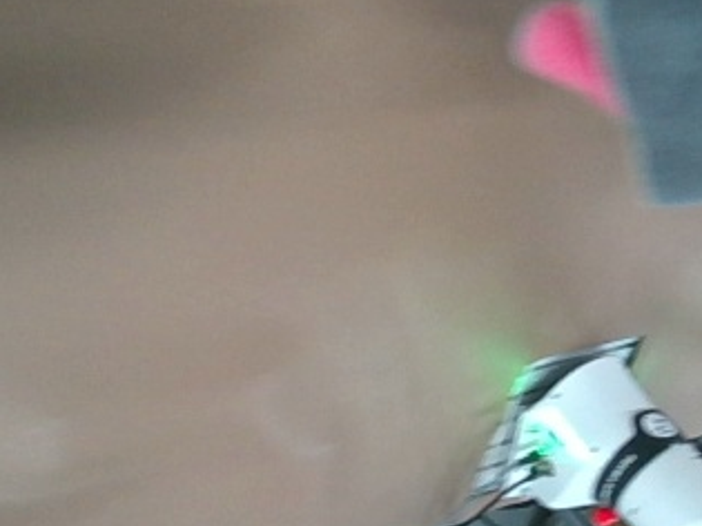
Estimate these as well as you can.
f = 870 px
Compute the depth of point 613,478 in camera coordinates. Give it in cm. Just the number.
95.5
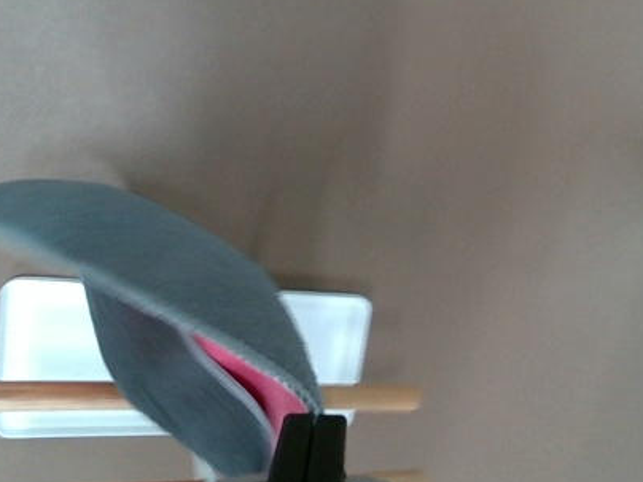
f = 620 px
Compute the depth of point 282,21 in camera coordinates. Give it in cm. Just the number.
39.5
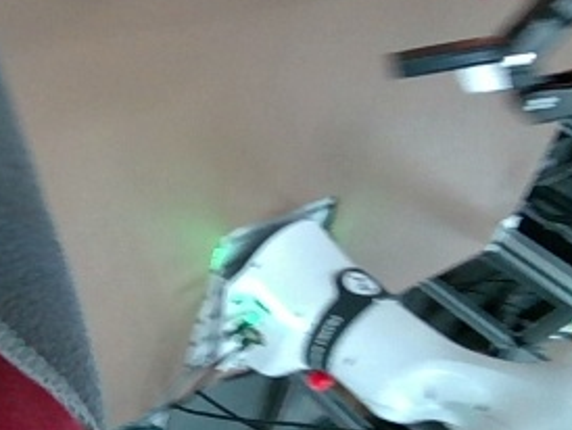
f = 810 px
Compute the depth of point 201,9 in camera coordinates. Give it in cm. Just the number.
70.3
